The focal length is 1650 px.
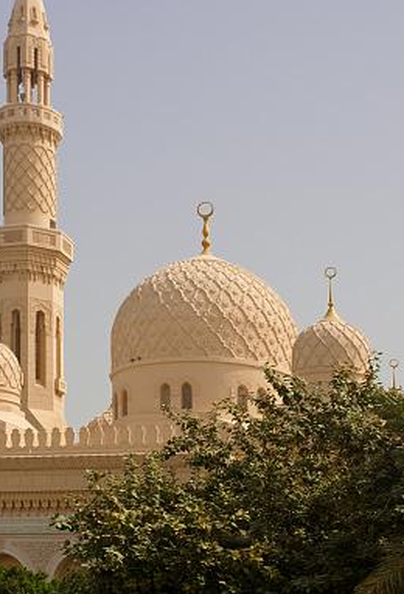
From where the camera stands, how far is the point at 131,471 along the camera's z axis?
86.9 ft

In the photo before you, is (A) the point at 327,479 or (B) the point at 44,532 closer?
(A) the point at 327,479

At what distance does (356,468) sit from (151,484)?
130 inches

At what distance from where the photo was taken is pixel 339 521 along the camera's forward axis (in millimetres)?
24687

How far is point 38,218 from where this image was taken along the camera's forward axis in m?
45.9

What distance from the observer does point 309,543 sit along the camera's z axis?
80.8ft

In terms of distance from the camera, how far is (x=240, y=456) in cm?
2769

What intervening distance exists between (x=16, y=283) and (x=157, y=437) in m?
10.8

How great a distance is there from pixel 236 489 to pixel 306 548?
185 centimetres

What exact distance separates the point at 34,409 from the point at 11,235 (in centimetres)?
481

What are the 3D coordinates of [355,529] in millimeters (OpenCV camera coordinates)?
(2232, 3387, 24013)

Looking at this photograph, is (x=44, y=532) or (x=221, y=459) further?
(x=44, y=532)

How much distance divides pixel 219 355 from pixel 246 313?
1396 mm

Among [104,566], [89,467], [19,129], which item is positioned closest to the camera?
[104,566]

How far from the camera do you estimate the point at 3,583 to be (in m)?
32.2

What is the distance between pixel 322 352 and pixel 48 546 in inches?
375

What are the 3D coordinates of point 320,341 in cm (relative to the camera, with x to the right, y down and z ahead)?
(304, 113, 4215)

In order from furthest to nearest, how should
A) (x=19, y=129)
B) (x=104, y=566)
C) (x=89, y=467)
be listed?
(x=19, y=129)
(x=89, y=467)
(x=104, y=566)

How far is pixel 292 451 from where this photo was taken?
26.6 meters

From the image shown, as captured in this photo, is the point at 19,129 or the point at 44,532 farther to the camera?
the point at 19,129

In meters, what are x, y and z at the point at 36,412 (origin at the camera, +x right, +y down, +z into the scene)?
(-4.52, 3.16, 45.09)

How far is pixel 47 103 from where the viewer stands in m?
47.3

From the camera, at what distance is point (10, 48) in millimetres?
47528
